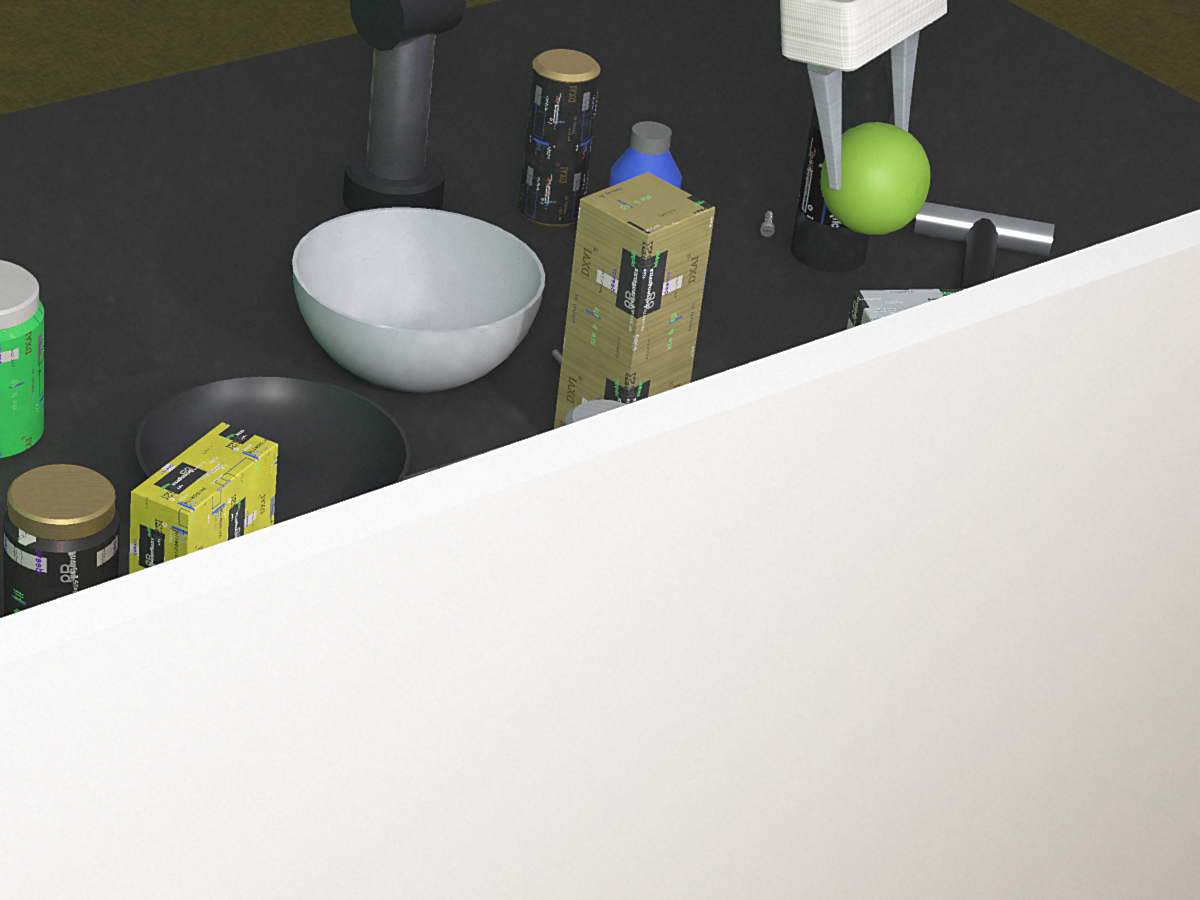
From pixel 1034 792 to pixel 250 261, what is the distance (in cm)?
105.4

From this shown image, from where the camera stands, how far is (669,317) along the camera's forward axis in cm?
193.3

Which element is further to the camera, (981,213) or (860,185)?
(981,213)

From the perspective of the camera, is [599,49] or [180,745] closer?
[180,745]

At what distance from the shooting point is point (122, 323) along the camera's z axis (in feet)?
6.816

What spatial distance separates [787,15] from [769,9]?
2.807 feet

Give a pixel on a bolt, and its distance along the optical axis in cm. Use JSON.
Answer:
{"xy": [767, 225], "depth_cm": 229.6}

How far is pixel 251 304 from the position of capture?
2.128 metres

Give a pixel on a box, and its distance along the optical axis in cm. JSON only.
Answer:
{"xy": [634, 293], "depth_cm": 189.9}

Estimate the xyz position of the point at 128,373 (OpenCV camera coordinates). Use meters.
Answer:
(-0.333, -0.054, 2.026)

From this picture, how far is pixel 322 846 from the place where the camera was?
97.5 cm

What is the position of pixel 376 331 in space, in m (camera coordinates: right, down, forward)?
(-0.153, -0.081, 1.968)

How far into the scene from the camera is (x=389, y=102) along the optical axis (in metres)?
2.208

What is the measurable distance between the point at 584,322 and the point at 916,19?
30.0 centimetres

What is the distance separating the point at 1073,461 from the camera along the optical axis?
3.818 feet

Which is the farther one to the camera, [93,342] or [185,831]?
[93,342]

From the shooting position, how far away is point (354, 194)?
2.246 meters

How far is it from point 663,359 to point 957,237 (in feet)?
1.497

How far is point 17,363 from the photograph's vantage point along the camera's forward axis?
1.882m
